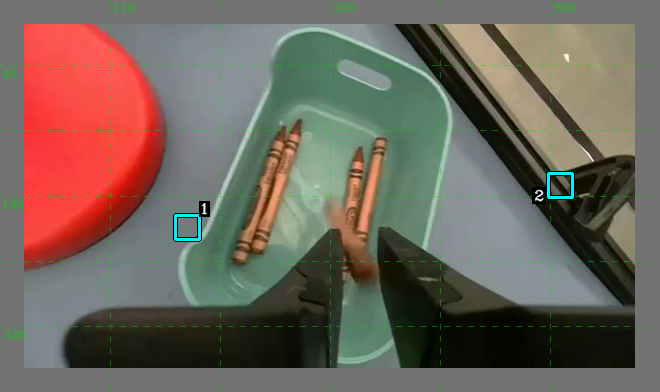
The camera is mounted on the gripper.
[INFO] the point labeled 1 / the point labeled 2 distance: 26 centimetres
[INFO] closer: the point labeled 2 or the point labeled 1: the point labeled 1
